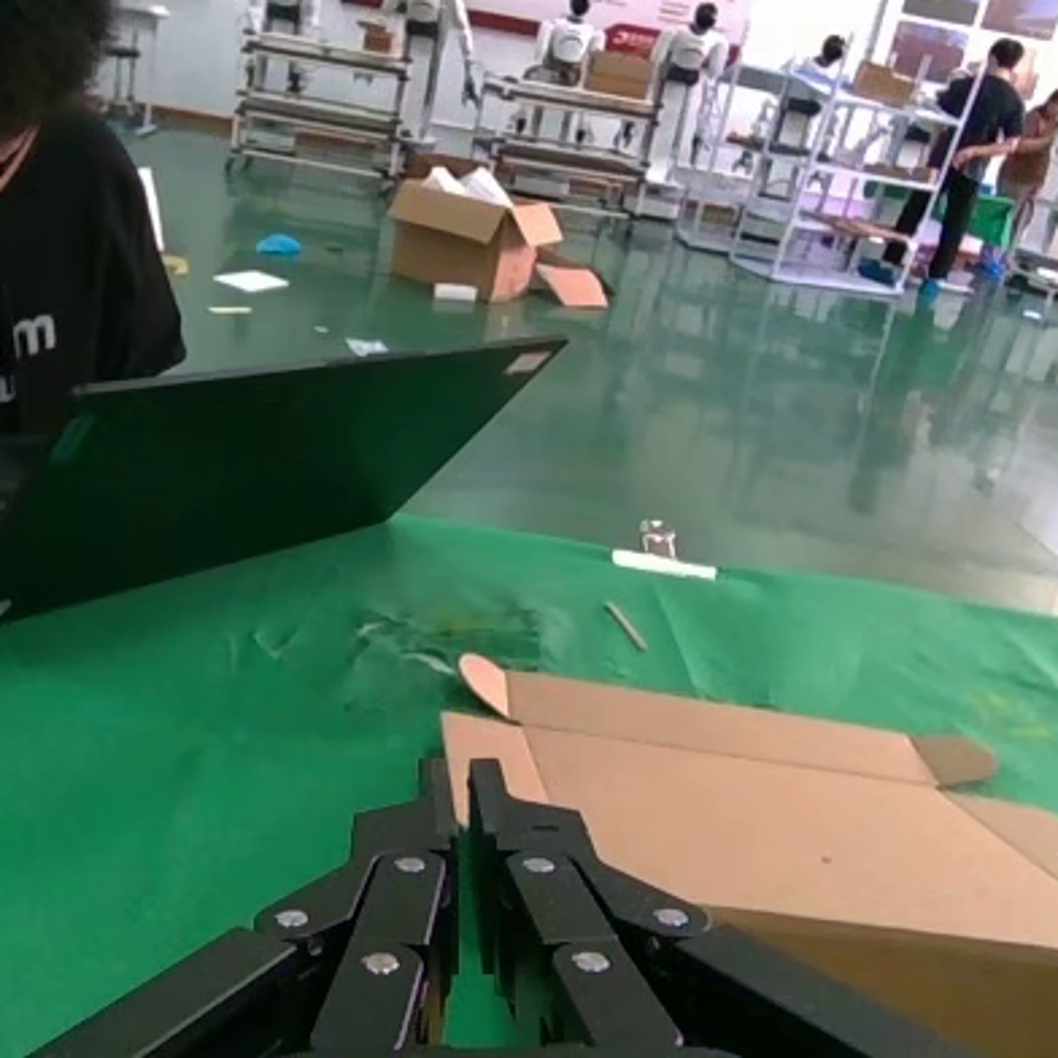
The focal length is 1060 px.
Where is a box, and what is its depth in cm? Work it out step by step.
Pixel: (449, 236)
Edges: (395, 224), (534, 257)
Apparent size = sqrt((534 - 395)**2 + (257 - 224)**2) = 143 px
True size ~ 58.7 cm
Distance = focal length * true size / apparent size = 1060 * 58.7 / 143 = 435.1 cm
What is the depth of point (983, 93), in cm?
540.5
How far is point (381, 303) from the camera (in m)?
3.990
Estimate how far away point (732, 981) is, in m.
0.111
